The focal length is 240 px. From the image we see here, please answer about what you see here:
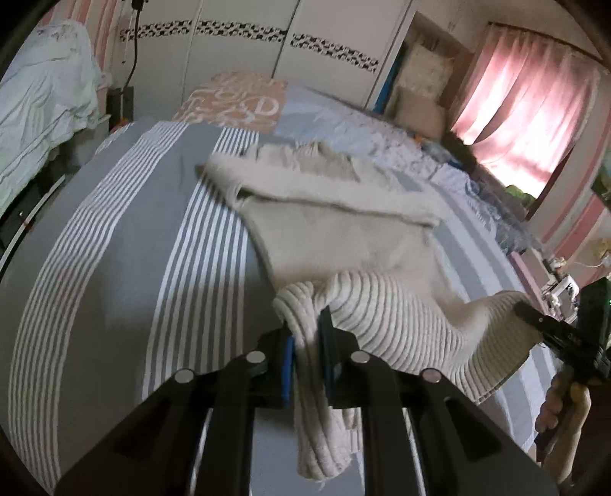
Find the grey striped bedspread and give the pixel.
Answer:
[126,244]

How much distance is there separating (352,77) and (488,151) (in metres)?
1.519

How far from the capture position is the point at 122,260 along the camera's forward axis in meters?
0.194

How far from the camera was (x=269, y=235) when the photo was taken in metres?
0.276

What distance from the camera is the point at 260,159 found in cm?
37.5

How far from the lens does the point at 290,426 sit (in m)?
0.147

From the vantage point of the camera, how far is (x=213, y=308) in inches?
7.83

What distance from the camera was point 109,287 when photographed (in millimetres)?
169

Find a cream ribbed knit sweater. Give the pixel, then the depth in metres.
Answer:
[343,236], 0.319 metres

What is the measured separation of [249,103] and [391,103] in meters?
1.870

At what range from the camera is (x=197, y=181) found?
315 mm

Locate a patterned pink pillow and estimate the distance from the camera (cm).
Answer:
(236,103), 108.0 cm

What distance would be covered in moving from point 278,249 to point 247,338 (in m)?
0.110

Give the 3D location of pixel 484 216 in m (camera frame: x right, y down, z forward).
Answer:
(0.737, -0.144, 0.759)

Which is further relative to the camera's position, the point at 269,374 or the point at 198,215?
the point at 198,215

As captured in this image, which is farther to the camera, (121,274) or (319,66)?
(319,66)

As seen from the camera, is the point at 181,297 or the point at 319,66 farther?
the point at 319,66

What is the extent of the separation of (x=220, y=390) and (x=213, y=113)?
51.20 inches

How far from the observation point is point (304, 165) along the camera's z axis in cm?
42.8

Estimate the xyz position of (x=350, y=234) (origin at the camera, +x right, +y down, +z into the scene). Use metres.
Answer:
(0.063, -0.024, 0.328)

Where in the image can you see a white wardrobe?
[236,49]
